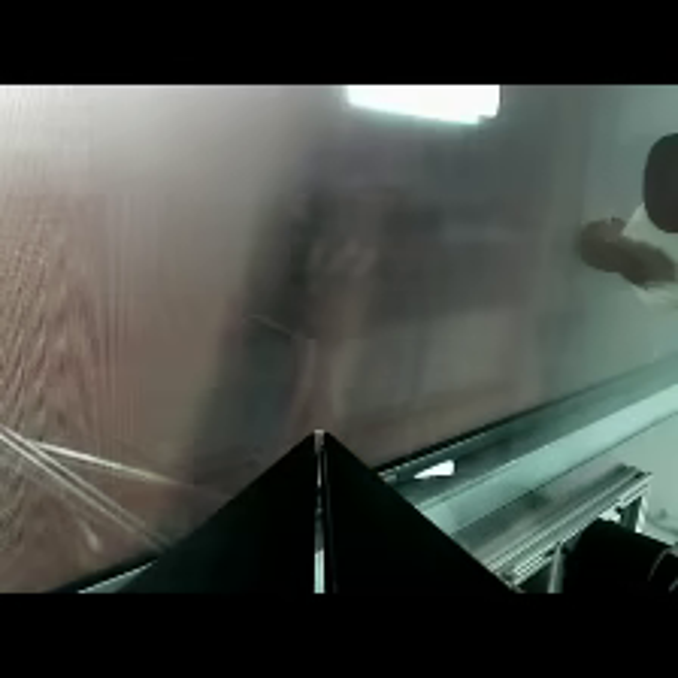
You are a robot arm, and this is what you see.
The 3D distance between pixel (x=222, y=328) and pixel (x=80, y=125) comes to 112 mm.
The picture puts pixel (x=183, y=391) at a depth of 334 mm.
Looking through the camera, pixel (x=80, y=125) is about 270 mm away.
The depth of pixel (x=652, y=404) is 835 mm.
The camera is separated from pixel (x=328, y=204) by 373 mm.
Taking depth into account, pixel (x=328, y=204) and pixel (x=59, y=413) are 169 mm apart.
